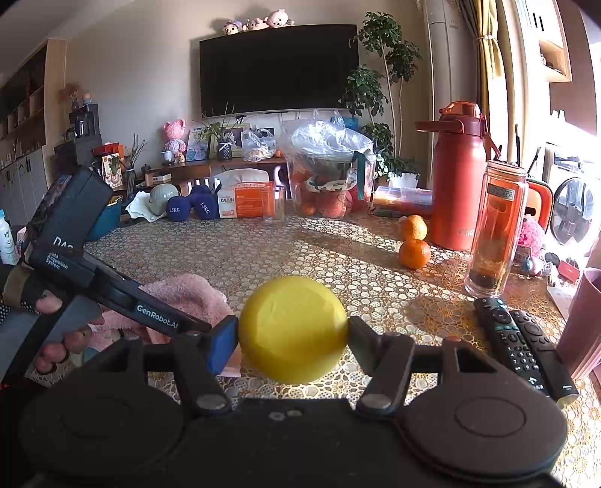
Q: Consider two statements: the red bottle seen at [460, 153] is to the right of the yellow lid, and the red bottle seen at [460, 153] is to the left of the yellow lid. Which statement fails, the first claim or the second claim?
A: the second claim
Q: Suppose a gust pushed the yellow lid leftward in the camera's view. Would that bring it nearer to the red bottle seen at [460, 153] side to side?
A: no
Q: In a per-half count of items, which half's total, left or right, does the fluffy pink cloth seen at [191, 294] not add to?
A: right
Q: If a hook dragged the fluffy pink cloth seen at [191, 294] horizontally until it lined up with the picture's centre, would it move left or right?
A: right
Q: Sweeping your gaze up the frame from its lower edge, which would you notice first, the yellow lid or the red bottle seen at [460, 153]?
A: the yellow lid
